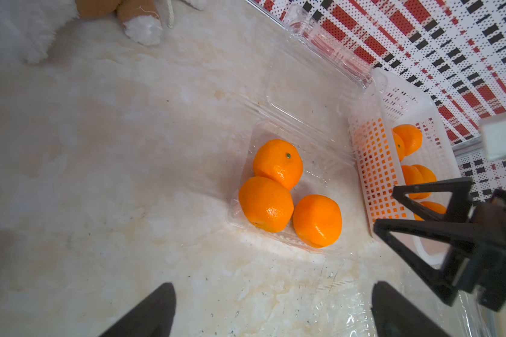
Seen from the camera, the small round bright-orange fruit @ column 317, row 217 lies at a depth of 286 millimeters.
Side to side, the width of the orange @ column 265, row 197 is about 71 millimeters.
The orange @ column 265, row 197 has a depth from the camera of 245 millimeters.
